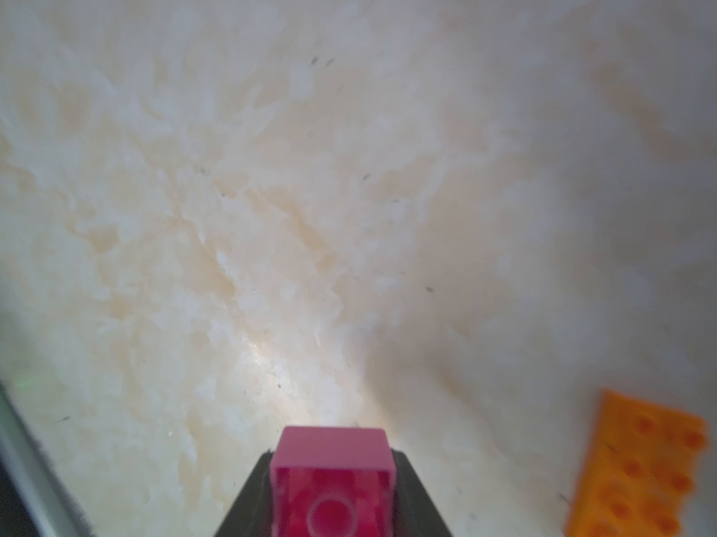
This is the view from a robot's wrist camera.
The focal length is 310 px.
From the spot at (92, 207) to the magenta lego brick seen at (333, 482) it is 7 inches.
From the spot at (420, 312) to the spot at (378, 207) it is 2 inches.
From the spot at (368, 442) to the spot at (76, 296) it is 7 inches.
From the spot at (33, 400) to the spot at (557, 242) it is 11 inches.
